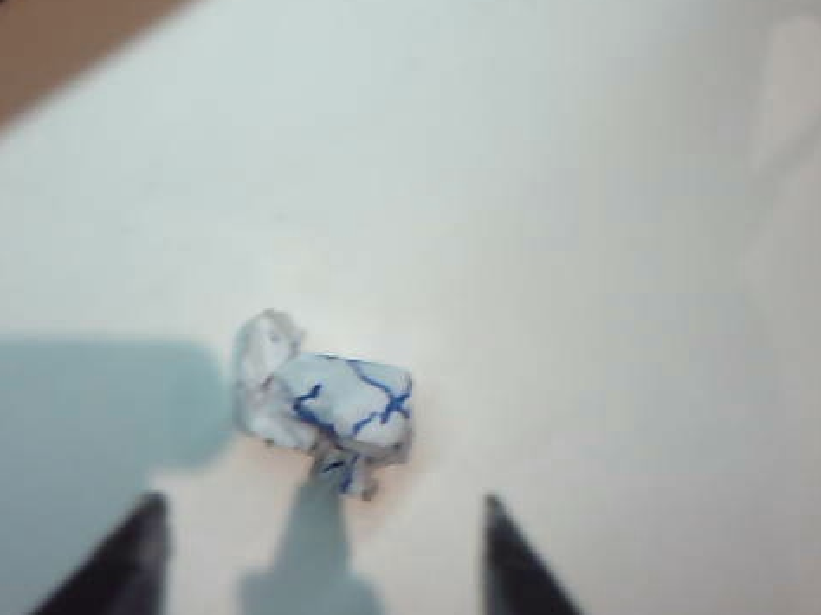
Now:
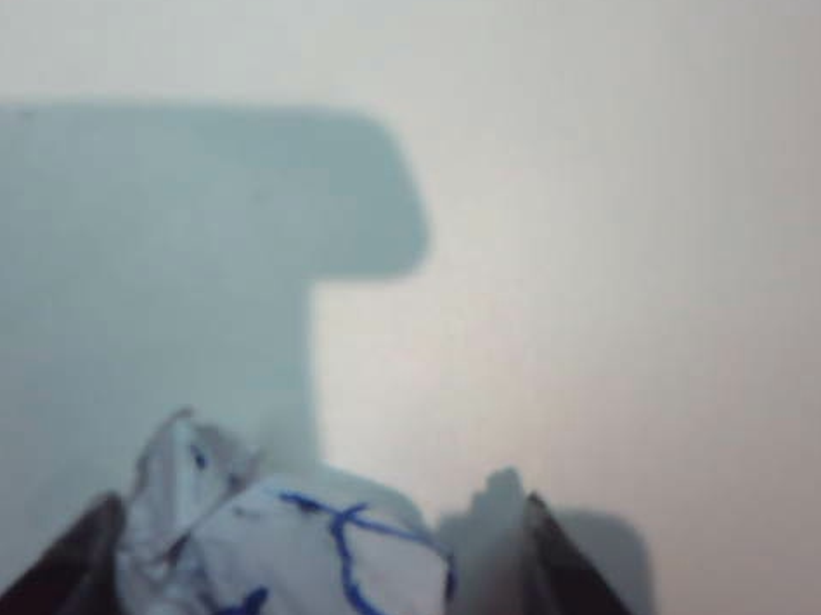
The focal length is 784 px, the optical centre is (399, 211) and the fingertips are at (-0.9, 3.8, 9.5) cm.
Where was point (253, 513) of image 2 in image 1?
[305, 363]
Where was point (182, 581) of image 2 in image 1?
[272, 399]
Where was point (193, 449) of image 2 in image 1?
[270, 333]
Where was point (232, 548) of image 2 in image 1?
[298, 374]
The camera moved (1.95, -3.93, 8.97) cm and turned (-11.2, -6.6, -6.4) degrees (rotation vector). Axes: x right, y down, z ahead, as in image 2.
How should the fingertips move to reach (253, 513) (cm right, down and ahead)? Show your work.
In image 1: (305, 363)
Lens distortion: small
Corrected for the turn = (305, 363) rotated by (11.2, 6.6, 6.4) degrees = (389, 201)
Disparity in y = 201 - 513 = -312 px
Pixels from centre = 201 - 211 = -10 px
Depth = (focal length × move down - pixels from centre × move ahead) / disparity = (784 × (-3.93) - (-10) × 8.97) / (-312) = (-3081.12 - (-89.7)) / (-312) = -2991.42 / (-312) = 9.6 cm
Right of the camera = (x - centre x) × depth / focal length = (253 - 399) × 9.6 / 784 = -1.8 cm
Down from the camera = (y - centre y) × depth / focal length = (513 - 211) × 9.6 / 784 = 3.7 cm
From the fingertips = (right, down, depth) - fingertips = (-1.8, 3.7, 9.6) - (-0.9, 3.8, 9.5) = (-0.9, -0.1, 0.1) cm
If I closed now, would that point be between the fingertips? yes
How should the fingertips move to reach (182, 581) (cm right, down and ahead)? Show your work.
In image 1: (272, 399)
Lens distortion: small
Corrected for the turn = (272, 399) rotated by (11.2, 6.6, 6.4) degrees = (355, 231)
Disparity in y = 231 - 581 = -350 px
Pixels from centre = 231 - 211 = 20 px
Depth = (focal length × move down - pixels from centre × move ahead) / disparity = (784 × (-3.93) - 20 × 8.97) / (-350) = (-3081.12 - 179.4) / (-350) = -3260.52 / (-350) = 9.3 cm
Right of the camera = (x - centre x) × depth / focal length = (182 - 399) × 9.3 / 784 = -2.6 cm
Down from the camera = (y - centre y) × depth / focal length = (581 - 211) × 9.3 / 784 = 4.4 cm
From the fingertips = (right, down, depth) - fingertips = (-2.6, 4.4, 9.3) - (-0.9, 3.8, 9.5) = (-1.7, 0.6, -0.2) cm
If I closed now, would that point be between the fingertips? yes
